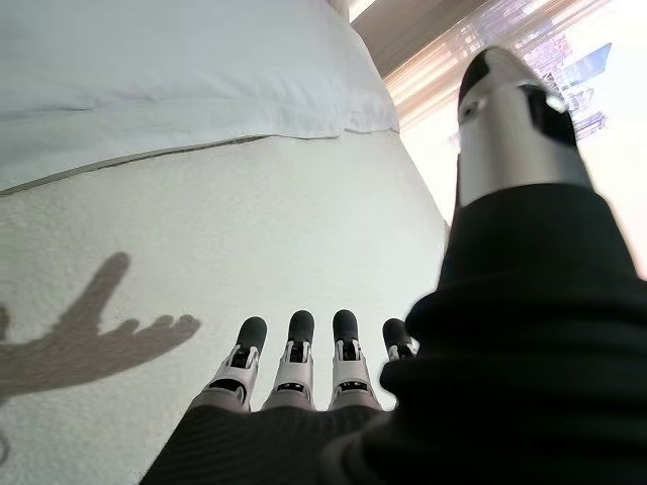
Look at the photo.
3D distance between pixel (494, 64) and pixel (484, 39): 239 centimeters
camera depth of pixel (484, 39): 189 centimeters
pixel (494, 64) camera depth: 8 centimeters
